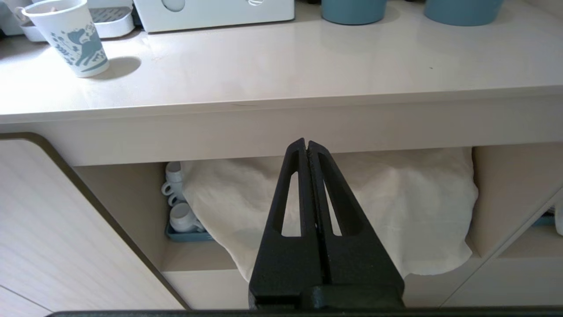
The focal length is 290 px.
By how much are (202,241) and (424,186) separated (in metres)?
0.568

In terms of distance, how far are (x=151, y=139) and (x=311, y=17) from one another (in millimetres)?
370

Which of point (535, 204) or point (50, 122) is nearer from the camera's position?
point (50, 122)

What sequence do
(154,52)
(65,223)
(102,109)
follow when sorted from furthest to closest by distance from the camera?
(65,223)
(154,52)
(102,109)

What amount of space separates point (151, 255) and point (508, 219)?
807 mm

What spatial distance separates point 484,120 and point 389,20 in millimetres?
252

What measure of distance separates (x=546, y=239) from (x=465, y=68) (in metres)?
0.632

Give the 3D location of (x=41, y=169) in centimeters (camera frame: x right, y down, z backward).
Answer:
(-35.9, 1.4, -42.3)

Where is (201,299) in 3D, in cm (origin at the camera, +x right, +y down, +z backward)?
(-24.0, 41.1, -84.4)

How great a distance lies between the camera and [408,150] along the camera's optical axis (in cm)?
65.7

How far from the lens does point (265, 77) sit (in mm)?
391

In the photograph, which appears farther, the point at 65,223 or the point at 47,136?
the point at 65,223

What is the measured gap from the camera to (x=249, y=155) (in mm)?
424

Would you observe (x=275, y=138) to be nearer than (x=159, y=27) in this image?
Yes

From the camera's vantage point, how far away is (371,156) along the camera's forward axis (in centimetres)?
66.2

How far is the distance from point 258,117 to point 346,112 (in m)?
0.113

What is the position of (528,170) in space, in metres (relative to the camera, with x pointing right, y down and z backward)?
(0.475, 0.019, -0.549)

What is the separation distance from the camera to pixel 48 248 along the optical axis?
0.589m

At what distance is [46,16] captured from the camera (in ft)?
1.158

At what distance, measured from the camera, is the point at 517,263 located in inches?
28.02

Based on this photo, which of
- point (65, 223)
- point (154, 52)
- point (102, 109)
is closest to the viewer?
point (102, 109)

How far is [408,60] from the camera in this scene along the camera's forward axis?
0.404 m

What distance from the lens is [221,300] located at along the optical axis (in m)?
0.852
